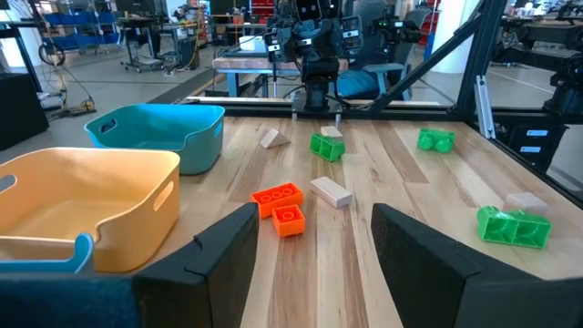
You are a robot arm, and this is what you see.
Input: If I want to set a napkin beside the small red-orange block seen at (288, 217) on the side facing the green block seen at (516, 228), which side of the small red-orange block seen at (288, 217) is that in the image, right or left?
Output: right
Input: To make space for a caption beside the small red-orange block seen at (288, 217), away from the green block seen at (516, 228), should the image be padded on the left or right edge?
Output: left
